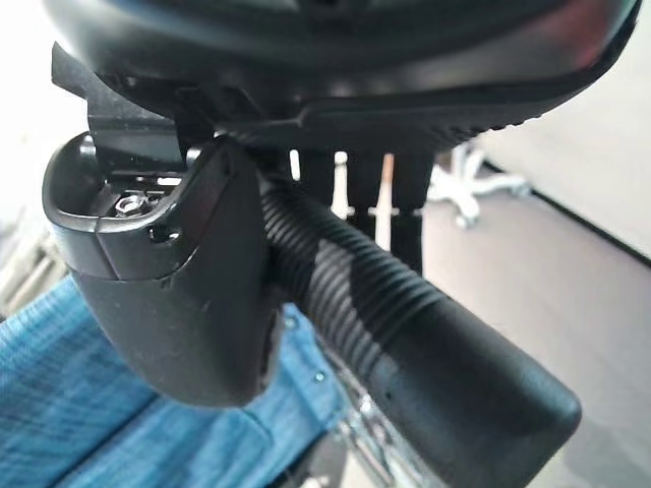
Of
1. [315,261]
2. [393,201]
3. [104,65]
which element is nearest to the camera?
[104,65]

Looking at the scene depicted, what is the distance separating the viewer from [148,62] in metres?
0.054

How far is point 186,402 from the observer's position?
79mm

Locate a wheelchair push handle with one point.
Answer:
[408, 325]

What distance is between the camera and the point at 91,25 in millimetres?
48

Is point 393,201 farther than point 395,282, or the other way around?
point 393,201

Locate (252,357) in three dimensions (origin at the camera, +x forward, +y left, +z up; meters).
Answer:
(0.076, 0.018, -0.025)

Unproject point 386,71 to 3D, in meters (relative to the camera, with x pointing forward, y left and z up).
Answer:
(0.053, -0.010, 0.031)

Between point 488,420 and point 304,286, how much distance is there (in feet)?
0.149

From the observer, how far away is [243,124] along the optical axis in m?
0.064

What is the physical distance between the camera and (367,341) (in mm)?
67

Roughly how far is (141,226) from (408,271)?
2.25 inches

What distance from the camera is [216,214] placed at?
0.064 m

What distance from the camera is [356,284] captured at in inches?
2.74

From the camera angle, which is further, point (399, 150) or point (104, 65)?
point (399, 150)

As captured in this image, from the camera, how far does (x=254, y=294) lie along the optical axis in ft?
0.246

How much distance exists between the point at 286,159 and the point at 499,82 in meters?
0.057

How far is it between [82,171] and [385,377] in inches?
3.02
